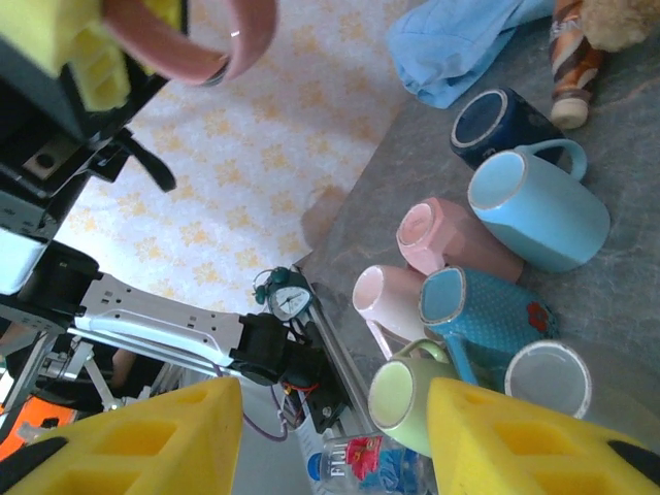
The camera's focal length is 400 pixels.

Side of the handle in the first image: right.
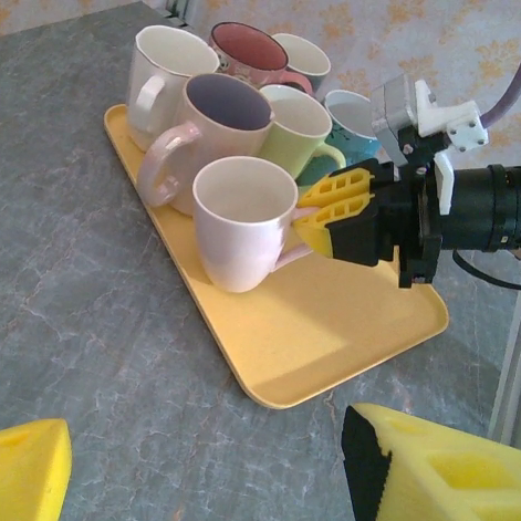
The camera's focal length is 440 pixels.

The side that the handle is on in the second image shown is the left.
